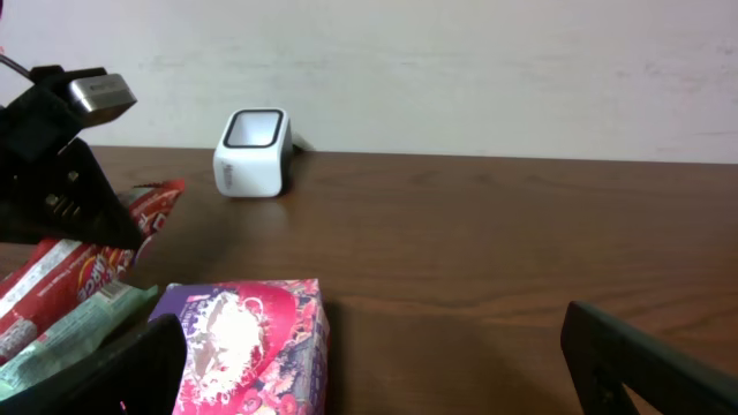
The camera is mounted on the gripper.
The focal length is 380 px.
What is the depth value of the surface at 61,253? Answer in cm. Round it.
26cm
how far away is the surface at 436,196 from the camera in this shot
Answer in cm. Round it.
49cm
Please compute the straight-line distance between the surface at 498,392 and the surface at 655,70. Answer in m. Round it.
0.50m
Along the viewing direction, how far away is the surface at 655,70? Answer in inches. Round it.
20in
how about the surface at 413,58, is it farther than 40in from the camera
no
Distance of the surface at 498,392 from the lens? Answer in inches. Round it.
10in
